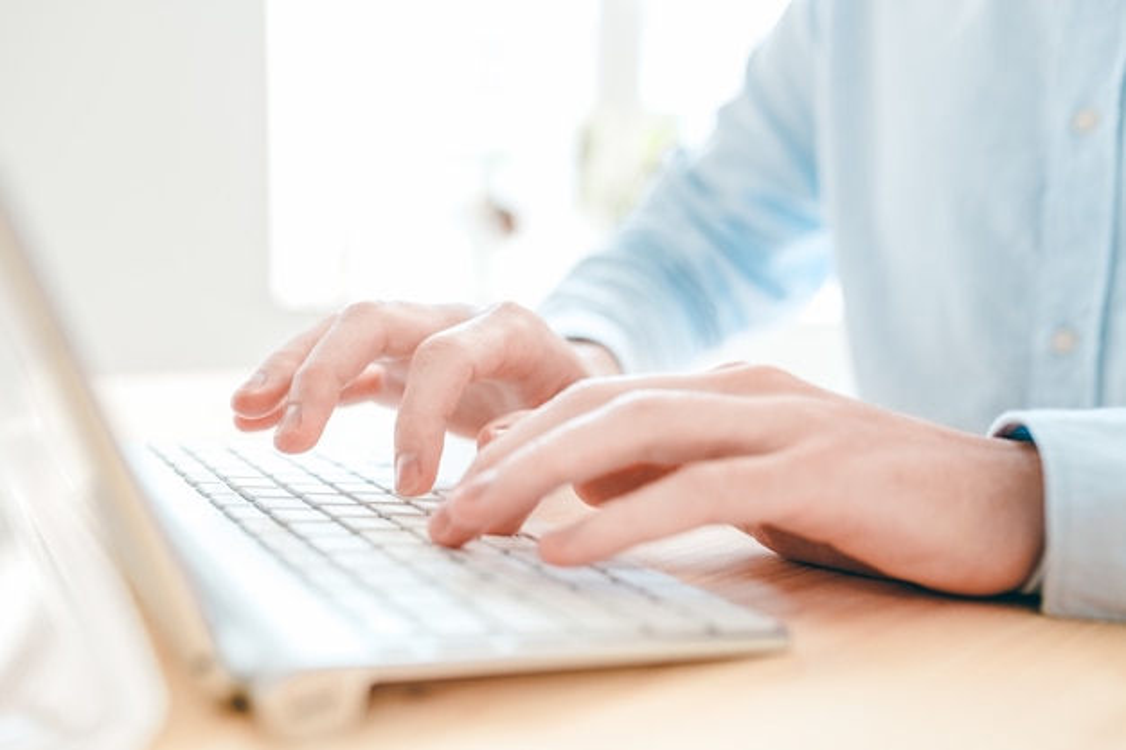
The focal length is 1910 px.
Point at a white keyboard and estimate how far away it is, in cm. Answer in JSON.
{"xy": [434, 576], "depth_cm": 53.5}
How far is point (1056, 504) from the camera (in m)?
0.594
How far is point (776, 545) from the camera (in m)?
0.649
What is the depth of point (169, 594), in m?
0.465
